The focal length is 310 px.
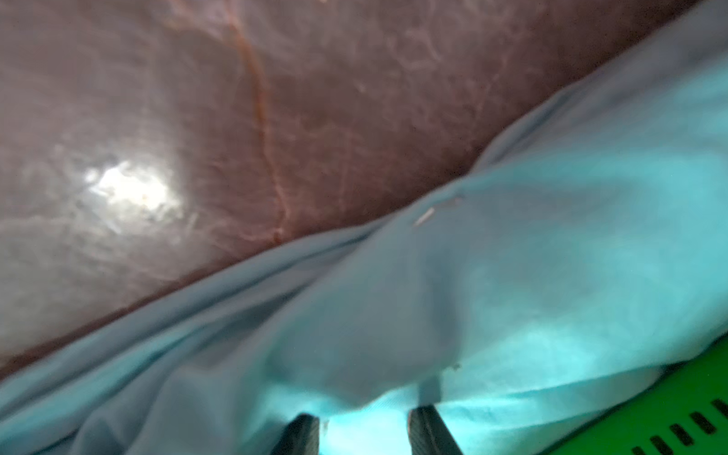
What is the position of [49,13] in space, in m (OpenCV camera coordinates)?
(-0.042, -0.027, 0.043)

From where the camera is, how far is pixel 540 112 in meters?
0.064

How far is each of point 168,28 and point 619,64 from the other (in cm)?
8.2

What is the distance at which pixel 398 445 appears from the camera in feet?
0.298

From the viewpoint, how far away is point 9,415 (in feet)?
0.216

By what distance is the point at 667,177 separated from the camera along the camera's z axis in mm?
65

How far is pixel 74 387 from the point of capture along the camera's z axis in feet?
0.212

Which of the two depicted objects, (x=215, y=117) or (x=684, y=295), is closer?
(x=215, y=117)

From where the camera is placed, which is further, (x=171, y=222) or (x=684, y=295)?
(x=684, y=295)

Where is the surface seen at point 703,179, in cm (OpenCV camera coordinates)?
(7.3, -1.0, 6.6)

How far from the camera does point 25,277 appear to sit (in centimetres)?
5.8

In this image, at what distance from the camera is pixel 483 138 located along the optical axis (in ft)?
0.216

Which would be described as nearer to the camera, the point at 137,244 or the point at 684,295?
the point at 137,244

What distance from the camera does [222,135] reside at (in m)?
0.055

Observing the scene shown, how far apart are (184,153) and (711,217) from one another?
11.3 centimetres

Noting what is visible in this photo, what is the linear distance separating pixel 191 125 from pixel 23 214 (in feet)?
0.108

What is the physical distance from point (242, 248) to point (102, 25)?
3.9cm

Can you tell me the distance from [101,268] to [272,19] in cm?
5.5

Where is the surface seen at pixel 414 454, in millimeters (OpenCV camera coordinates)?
(15, 61, 85)

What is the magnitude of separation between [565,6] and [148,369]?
10.9cm

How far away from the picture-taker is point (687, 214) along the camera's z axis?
6.9cm
